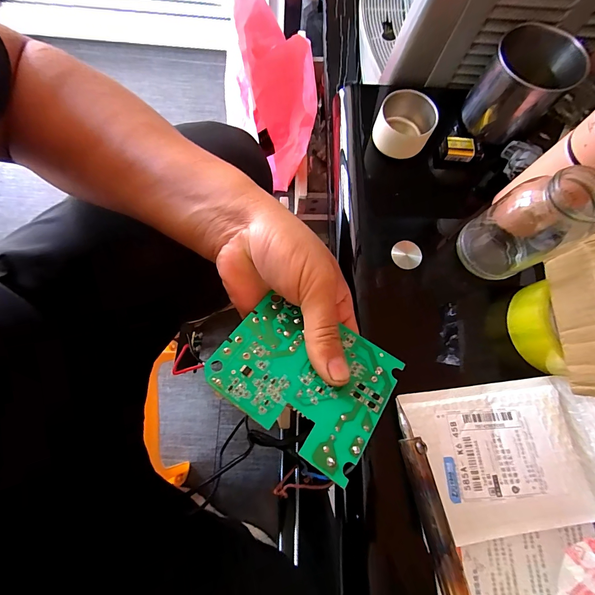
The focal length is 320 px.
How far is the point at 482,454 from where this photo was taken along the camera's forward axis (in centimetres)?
29.8

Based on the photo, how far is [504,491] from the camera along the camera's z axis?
0.946 feet

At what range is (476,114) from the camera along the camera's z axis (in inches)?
15.56

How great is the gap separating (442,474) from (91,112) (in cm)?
40.4

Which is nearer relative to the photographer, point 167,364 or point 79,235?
point 79,235

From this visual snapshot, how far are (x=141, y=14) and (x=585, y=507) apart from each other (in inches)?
53.23

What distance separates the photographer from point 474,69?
0.409m

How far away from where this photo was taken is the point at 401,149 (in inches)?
14.88

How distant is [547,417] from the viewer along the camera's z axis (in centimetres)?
31.5

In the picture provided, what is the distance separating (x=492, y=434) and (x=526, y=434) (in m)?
0.033

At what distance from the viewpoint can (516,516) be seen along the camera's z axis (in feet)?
0.939

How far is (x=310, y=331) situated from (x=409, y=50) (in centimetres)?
40.3

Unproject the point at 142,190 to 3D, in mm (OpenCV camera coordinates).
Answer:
(-111, -76, 224)

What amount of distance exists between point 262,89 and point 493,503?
25.57 inches

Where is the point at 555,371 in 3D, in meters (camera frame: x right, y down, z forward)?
(0.261, 0.075, 0.328)

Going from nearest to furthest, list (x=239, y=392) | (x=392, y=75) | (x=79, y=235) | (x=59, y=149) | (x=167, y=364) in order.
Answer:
(x=239, y=392) → (x=59, y=149) → (x=79, y=235) → (x=392, y=75) → (x=167, y=364)

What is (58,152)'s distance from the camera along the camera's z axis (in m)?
0.235

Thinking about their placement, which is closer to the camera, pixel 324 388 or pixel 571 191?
pixel 324 388

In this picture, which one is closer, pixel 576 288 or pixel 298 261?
pixel 298 261

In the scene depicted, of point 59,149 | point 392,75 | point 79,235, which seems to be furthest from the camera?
point 392,75

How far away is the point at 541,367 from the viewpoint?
0.335 m

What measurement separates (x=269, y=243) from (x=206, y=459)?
2.020 feet

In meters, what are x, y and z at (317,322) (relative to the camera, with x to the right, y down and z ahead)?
(0.012, 0.015, 0.189)
